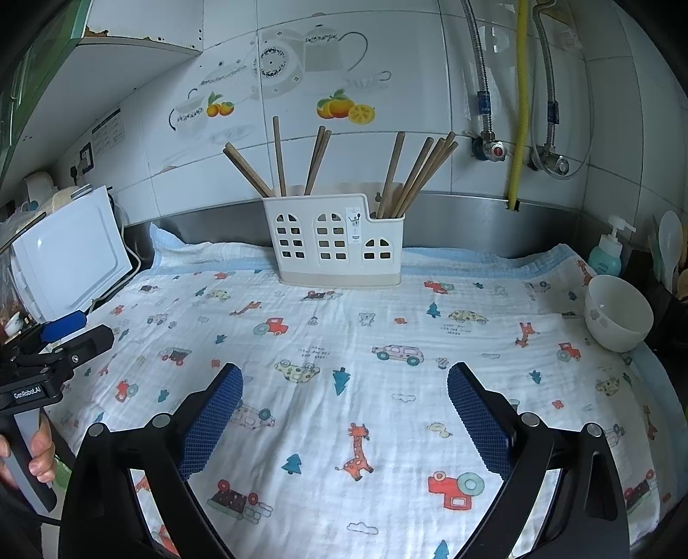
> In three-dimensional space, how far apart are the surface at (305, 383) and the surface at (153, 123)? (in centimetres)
They're about 63.8 cm apart.
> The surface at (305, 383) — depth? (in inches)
Its depth is about 10.0 in.
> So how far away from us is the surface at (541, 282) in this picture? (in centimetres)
The camera is 36.0 cm from the surface at (541, 282).
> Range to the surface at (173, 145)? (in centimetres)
I'd estimate 42.9 cm.
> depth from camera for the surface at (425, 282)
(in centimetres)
Approximately 39.3 cm.
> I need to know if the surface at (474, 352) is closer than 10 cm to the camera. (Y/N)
N
